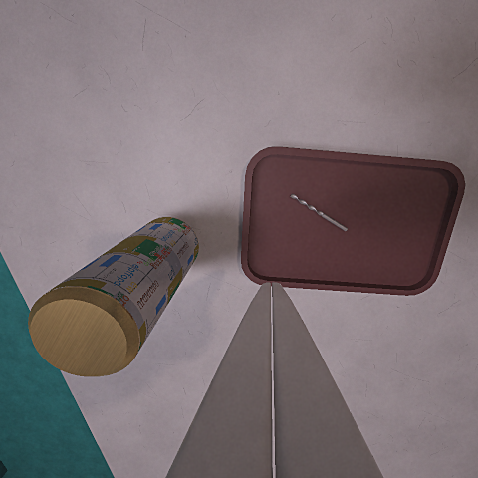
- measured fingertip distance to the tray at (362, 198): 0.140 metres
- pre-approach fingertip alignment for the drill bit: right 0.044 metres and up 0.011 metres
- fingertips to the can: 0.076 metres
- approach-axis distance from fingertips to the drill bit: 0.109 metres
